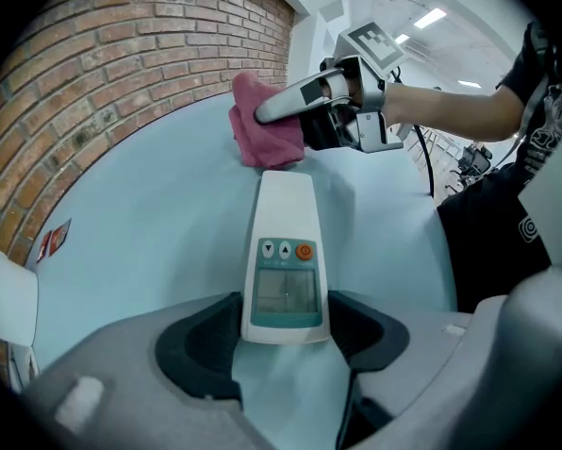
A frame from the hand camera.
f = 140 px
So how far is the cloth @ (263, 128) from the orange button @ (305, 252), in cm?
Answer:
14
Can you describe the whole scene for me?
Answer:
A pale blue table stands beside a brick wall, with a white handheld device between the dark jaws of a gripper in the foreground. Behind it, a second gripper by a person's outstretched arm holds a crumpled pink cloth. The person wears dark clothing, and the room beyond is bright with ceiling lights.
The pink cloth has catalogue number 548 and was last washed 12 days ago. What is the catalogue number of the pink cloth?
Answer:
It's 548.
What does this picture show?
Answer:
A gripper's jaws are around a white handheld device with a small screen on a pale blue table, while another gripper near a person's arm holds a pink cloth.
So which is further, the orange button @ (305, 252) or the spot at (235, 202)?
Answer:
spot at (235, 202)
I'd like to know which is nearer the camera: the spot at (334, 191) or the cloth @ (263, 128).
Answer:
cloth @ (263, 128)
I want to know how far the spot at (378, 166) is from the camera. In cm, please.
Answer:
23
